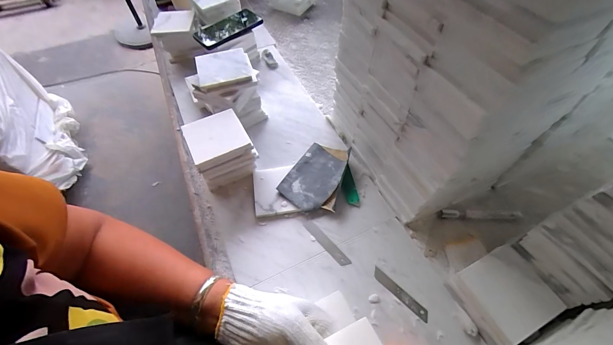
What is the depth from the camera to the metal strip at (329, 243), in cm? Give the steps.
Edges: (305, 221), (347, 265)
Physical size across the line of sight ≈ 10.6 cm
Size in the image = √((347 - 305)² + (265 - 221)²) = 61 px
Focal length ≈ 290 px
Depth = focal length · physical size / size in the image = 290 · 10.6 / 61 = 50.4 cm
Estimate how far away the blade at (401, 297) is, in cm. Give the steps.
Edges: (374, 270), (427, 317)
Physical size across the line of sight ≈ 11.3 cm
Size in the image = √((427 - 374)² + (317 - 270)²) = 71 px
Depth = focal length · physical size / size in the image = 290 · 11.3 / 71 = 46.2 cm
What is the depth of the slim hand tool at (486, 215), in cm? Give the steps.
Edges: (440, 213), (522, 216)
Physical size across the line of sight ≈ 15.3 cm
Size in the image = √((522 - 440)² + (216 - 213)²) = 82 px
Depth = focal length · physical size / size in the image = 290 · 15.3 / 82 = 54.1 cm
